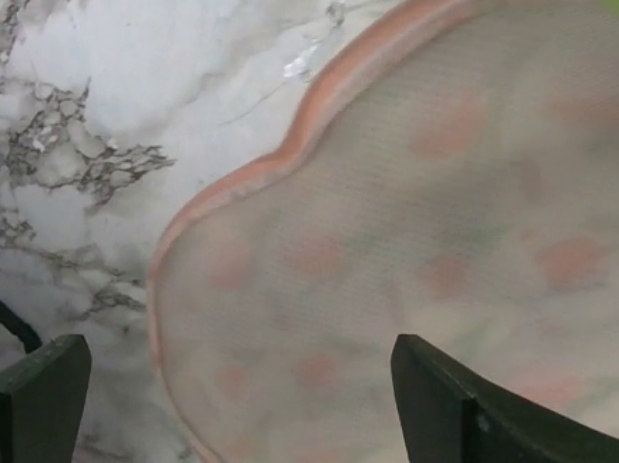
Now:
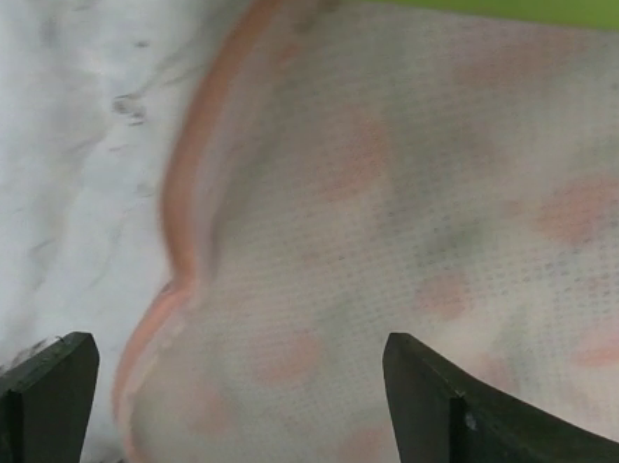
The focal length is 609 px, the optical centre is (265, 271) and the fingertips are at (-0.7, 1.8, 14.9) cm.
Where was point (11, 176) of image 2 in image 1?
[232, 16]
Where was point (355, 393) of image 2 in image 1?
[338, 321]
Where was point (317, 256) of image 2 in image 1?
[381, 189]
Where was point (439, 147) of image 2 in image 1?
[505, 154]
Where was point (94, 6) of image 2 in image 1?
out of view
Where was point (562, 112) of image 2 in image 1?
[594, 175]
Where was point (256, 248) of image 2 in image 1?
[348, 157]
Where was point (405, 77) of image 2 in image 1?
[512, 88]
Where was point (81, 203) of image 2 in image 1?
[260, 60]
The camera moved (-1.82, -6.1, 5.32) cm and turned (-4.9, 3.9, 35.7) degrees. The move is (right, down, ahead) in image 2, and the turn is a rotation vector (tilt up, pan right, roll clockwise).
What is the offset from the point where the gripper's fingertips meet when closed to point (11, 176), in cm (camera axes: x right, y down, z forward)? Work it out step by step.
Same point in image 1: (232, 16)
Lens distortion: small
With the camera's turn undone = (232, 16) rotated by (4.9, -3.9, -35.7) degrees = (24, 36)
Parallax in y = 36 − 176 = -140 px
Pixels from centre = 36 − 271 = -235 px
Depth = (focal length × move down − pixels from centre × move ahead) / parallax = (609 × (-6.1) − (-235) × 5.32) / (-140) = (-3714.9 − (-1250.2)) / (-140) = -2464.7 / (-140) = 17.6 cm
Right of the camera = (x − centre x) × depth / focal length = (11 − 265) × 17.6 / 609 = -7.3 cm
Down from the camera = (y − centre y) × depth / focal length = (176 − 271) × 17.6 / 609 = -2.7 cm
From the fingertips = (right, down, depth) − fingertips = (-7.3, -2.7, 17.6) − (-0.7, 1.8, 14.9) = (-6.6, -4.5, 2.7) cm
Would the fingertips close on that exact spot? no
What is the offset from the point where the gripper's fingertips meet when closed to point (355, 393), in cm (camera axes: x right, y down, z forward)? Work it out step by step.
Same point in image 1: (338, 321)
Lens distortion: small
With the camera's turn undone = (338, 321) rotated by (4.9, -3.9, -35.7) degrees = (298, 233)
Parallax in y = 233 − 393 = -160 px
Pixels from centre = 233 − 271 = -38 px
Depth = (focal length × move down − pixels from centre × move ahead) / parallax = (609 × (-6.1) − (-38) × 5.32) / (-160) = (-3714.9 − (-202.16)) / (-160) = -3512.74 / (-160) = 22.0 cm
Right of the camera = (x − centre x) × depth / focal length = (355 − 265) × 22.0 / 609 = 3.3 cm
Down from the camera = (y − centre y) × depth / focal length = (393 − 271) × 22.0 / 609 = 4.4 cm
From the fingertips = (right, down, depth) − fingertips = (3.3, 4.4, 22.0) − (-0.7, 1.8, 14.9) = (4.0, 2.6, 7.1) cm
Would the fingertips close on that exact spot? no
